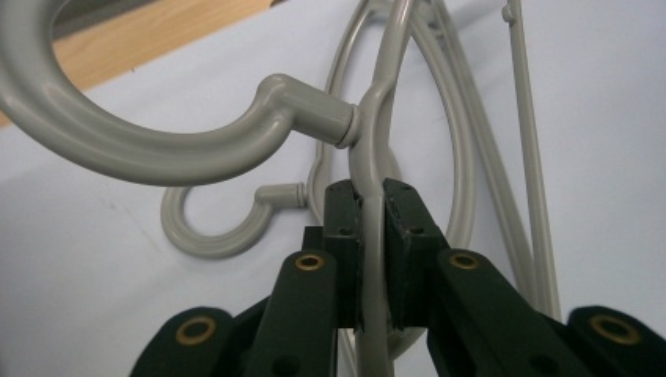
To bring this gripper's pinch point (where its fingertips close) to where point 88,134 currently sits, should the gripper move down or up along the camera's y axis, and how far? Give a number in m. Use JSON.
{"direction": "up", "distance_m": 0.017}

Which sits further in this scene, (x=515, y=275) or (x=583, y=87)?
(x=583, y=87)

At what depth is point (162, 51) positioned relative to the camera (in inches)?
10.91

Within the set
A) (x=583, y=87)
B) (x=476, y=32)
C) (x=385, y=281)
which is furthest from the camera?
(x=476, y=32)

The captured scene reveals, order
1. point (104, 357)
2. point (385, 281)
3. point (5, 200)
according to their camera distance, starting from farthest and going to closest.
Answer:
point (5, 200) > point (104, 357) > point (385, 281)

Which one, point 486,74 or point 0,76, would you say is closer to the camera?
point 0,76

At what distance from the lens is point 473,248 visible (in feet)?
0.603

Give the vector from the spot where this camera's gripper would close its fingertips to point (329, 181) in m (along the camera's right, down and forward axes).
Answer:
(-0.012, -0.012, 0.088)

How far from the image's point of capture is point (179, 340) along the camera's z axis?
0.054m

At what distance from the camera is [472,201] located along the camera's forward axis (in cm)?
19.5

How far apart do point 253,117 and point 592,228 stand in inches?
7.95

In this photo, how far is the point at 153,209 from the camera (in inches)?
7.63

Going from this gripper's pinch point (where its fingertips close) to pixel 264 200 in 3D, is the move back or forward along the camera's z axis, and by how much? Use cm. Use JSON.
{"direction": "forward", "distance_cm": 7.3}

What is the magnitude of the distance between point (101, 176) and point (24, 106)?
0.172 metres

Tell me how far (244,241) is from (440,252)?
13.1 centimetres

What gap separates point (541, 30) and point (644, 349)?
0.927ft

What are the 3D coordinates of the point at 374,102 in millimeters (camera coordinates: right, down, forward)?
(11, -23, 93)

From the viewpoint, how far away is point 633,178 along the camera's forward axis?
0.669ft

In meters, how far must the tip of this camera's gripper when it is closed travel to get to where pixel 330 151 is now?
0.101

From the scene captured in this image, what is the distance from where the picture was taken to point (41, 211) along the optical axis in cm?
19.3

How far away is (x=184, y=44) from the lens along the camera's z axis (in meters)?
0.281

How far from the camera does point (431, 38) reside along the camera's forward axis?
24.8cm

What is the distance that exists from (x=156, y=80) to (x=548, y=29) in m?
0.297

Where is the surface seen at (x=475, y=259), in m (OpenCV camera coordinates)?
(0.029, 0.015, 0.070)

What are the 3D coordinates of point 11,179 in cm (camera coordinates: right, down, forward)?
(-19.3, -0.5, 20.2)

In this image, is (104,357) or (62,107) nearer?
(62,107)

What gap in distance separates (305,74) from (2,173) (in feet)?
0.646
